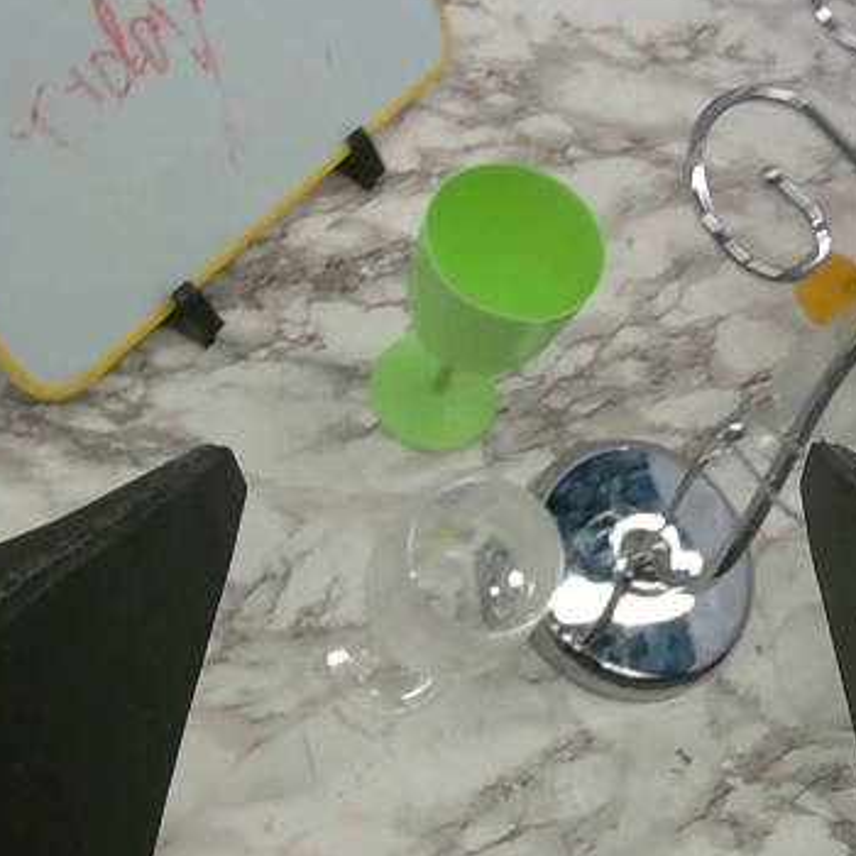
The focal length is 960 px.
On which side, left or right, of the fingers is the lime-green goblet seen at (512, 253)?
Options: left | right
left
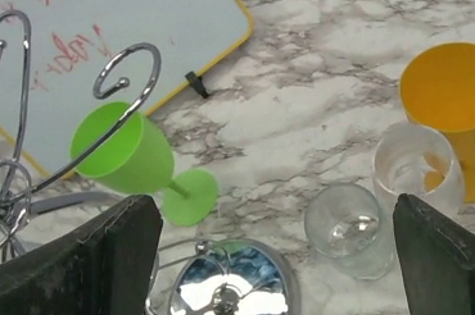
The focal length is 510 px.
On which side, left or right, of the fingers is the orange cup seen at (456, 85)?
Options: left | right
right
